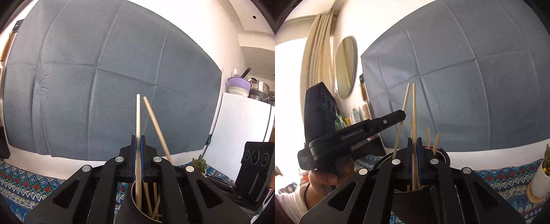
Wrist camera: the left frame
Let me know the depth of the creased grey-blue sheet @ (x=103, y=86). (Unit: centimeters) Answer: Maybe 28.8 cm.
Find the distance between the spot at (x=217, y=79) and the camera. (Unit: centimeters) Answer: Roughly 56.6 cm from the viewpoint.
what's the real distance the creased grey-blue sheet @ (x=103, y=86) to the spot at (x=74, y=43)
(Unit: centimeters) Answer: Close to 16.4 cm.
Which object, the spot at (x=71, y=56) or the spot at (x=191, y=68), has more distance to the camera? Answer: That's the spot at (x=191, y=68).
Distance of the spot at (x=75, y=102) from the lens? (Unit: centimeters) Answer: Its depth is about 26.6 cm.
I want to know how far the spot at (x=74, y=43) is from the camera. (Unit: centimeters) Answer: Somewhere near 21.7 cm.
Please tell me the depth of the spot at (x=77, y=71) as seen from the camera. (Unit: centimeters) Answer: I'd estimate 24.6 cm.
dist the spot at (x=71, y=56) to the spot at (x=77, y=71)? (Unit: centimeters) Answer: It comes to 5.0 cm.
